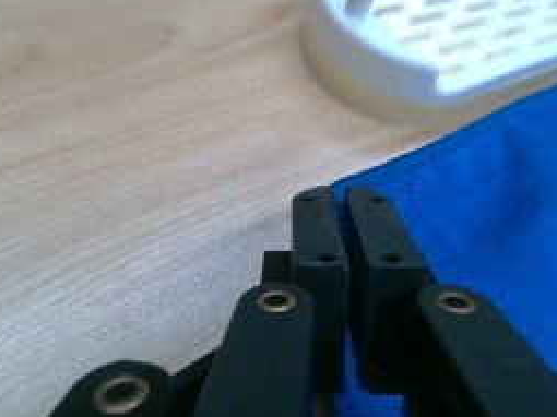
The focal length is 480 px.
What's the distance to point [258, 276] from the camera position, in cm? 12.1 cm
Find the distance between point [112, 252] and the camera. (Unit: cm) 11.6 cm
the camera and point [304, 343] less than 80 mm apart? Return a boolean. true
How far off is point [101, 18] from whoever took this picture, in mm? 160 mm
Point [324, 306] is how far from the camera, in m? 0.079 m
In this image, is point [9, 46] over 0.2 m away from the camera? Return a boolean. false
